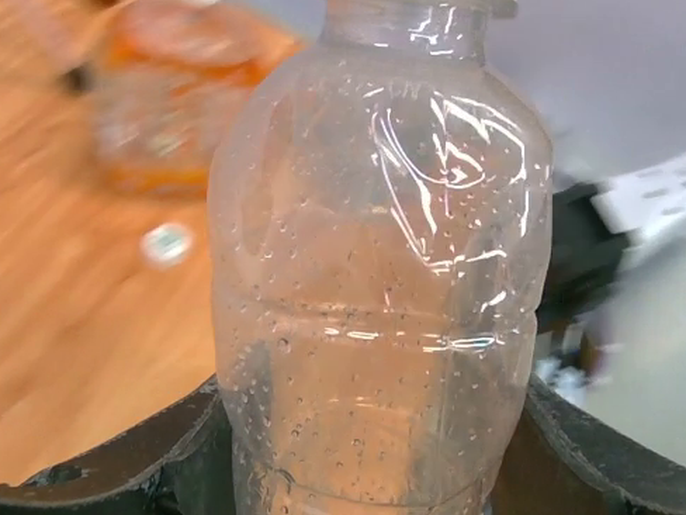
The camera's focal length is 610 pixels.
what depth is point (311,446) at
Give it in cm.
about 8.3 cm

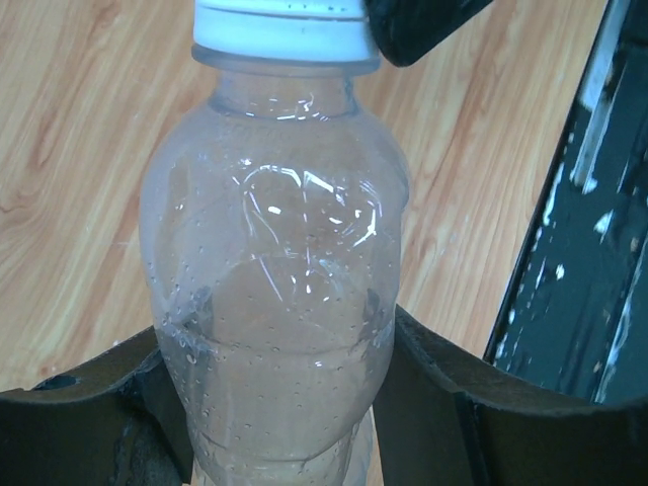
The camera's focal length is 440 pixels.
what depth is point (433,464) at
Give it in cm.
about 7.8 cm

